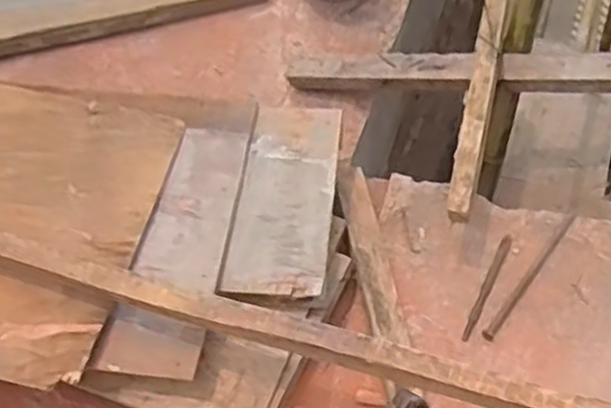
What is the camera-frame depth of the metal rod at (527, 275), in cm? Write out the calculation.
Edges: (572, 214), (484, 340)
Actual size parallel to the image plane ~ 32.7 cm
Size in the image = sqrt((572 - 484)**2 + (340 - 214)**2) = 154 px
Focal length ~ 740 px
Distance from the camera = focal length * actual size / size in the image = 740 * 32.7 / 154 = 157.1 cm
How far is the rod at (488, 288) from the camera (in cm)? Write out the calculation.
Edges: (510, 235), (463, 341)
Actual size parallel to the image plane ~ 24.6 cm
Size in the image = sqrt((510 - 463)**2 + (341 - 235)**2) = 116 px
Distance from the camera = focal length * actual size / size in the image = 740 * 24.6 / 116 = 156.9 cm
